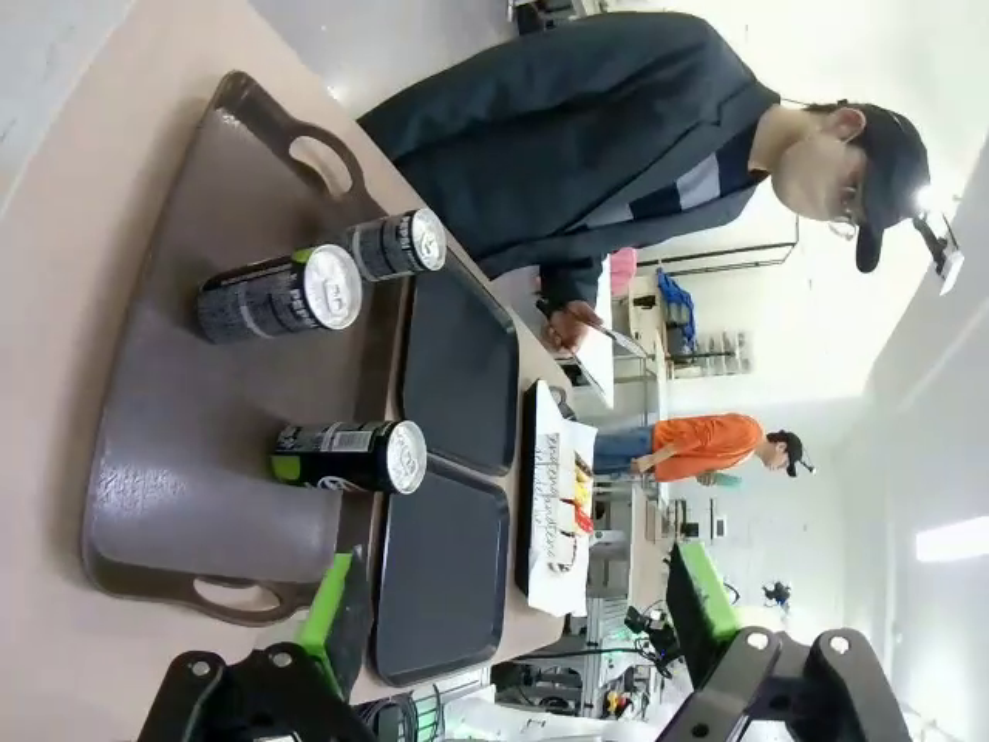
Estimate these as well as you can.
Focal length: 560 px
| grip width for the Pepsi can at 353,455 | 4.3 centimetres |
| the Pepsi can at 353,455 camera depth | 37.7 centimetres |
